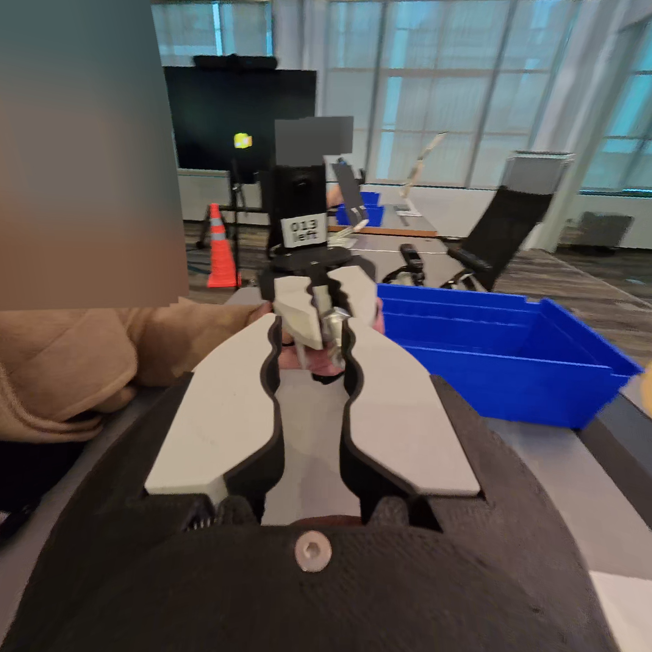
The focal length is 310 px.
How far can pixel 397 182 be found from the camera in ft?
16.001

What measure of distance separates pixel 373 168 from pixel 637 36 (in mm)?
3048

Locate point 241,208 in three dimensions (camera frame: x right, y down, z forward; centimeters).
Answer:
(-110.8, -150.6, 393.5)

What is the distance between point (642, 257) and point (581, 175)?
1.505 metres

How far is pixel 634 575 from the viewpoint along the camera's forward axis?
253 millimetres

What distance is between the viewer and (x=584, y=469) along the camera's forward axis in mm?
345

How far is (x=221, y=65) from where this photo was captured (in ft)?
10.556

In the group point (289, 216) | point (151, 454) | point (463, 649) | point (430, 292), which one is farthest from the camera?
point (430, 292)

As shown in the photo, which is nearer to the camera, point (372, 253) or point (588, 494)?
point (588, 494)

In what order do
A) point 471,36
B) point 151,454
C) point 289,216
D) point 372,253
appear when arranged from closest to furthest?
point 151,454 → point 289,216 → point 372,253 → point 471,36

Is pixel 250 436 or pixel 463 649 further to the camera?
pixel 250 436

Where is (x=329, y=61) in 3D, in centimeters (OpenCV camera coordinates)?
(2.5, -352.9, 422.7)

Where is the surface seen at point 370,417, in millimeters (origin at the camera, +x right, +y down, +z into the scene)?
(11, 24, 79)

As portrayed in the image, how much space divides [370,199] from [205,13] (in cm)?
374.3

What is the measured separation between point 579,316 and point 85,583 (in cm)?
342.7

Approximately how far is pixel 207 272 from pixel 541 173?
9.373 ft

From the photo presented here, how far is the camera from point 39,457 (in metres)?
0.259

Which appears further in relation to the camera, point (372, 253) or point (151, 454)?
point (372, 253)

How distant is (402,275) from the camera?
0.938 meters

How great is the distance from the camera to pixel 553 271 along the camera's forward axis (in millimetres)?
3894

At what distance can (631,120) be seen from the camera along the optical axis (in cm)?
422.9

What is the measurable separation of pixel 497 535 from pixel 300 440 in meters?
0.316

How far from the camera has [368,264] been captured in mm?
253
